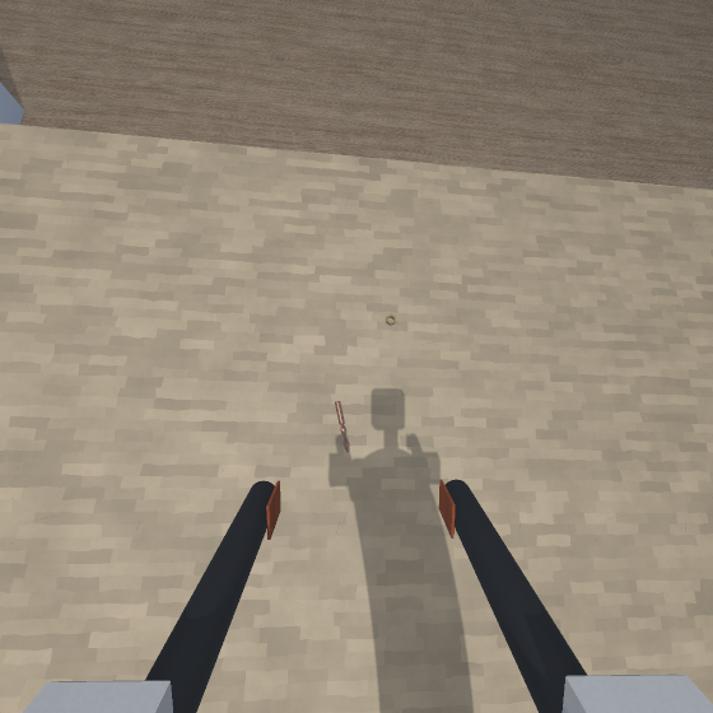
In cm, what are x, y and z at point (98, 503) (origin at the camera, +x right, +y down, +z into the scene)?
(-28.9, 16.5, 40.5)

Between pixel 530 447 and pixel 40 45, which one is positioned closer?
pixel 530 447

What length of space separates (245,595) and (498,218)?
2.004 ft

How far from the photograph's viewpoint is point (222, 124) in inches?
50.80

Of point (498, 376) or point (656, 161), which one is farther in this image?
point (656, 161)

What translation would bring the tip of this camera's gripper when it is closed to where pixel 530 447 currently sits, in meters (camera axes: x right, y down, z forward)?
(0.226, 0.063, 0.325)

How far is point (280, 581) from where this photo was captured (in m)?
0.403

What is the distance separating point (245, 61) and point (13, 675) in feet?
5.796

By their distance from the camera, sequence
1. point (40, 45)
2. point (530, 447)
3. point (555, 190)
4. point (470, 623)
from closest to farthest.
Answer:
point (470, 623) < point (530, 447) < point (555, 190) < point (40, 45)

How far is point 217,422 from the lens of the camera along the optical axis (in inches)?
17.34

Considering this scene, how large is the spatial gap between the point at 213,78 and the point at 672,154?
1.843m

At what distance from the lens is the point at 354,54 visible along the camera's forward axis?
1443mm

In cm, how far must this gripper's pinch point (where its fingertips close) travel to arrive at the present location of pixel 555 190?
63.7

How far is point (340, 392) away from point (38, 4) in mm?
2000

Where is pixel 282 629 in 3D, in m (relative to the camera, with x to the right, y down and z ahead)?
(-0.081, 0.296, 0.391)

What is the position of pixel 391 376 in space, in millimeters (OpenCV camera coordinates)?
(46, 26, 478)

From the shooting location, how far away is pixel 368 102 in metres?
1.385

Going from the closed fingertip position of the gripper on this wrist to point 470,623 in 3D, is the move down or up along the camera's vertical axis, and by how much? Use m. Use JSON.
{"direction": "down", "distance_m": 0.248}

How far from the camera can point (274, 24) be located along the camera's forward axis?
1441 mm

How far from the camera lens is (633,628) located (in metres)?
0.427

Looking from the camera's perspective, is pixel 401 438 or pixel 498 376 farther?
pixel 498 376

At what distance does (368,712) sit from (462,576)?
16.8 cm

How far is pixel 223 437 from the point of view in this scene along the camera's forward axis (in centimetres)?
43.6

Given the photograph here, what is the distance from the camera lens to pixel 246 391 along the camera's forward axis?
454mm

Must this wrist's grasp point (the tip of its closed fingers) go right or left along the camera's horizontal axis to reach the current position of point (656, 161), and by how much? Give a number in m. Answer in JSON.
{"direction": "right", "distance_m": 1.209}

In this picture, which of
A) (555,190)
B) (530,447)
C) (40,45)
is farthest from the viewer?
(40,45)

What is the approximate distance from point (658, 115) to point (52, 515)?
2.305 metres
